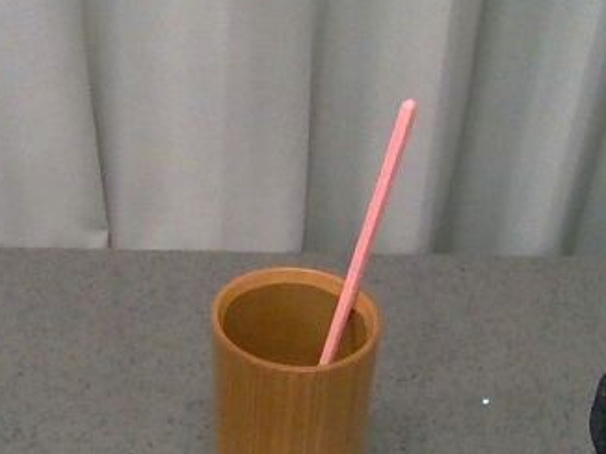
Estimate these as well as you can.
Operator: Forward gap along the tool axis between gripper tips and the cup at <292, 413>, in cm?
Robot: around 17.8 cm
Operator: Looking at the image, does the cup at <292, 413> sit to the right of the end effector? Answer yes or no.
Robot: yes
